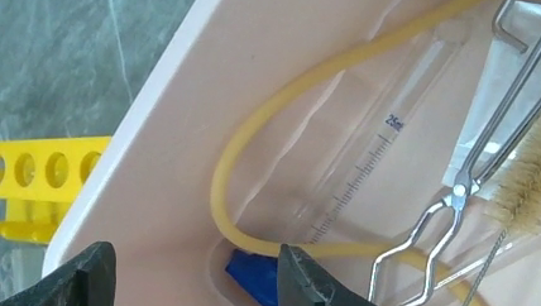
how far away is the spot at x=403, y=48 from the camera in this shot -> Approximately 309 mm
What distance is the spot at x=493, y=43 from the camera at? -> Approximately 296 mm
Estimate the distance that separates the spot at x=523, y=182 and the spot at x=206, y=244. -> Approximately 166 mm
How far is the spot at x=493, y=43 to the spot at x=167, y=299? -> Approximately 213 mm
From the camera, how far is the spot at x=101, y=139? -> Approximately 301 mm
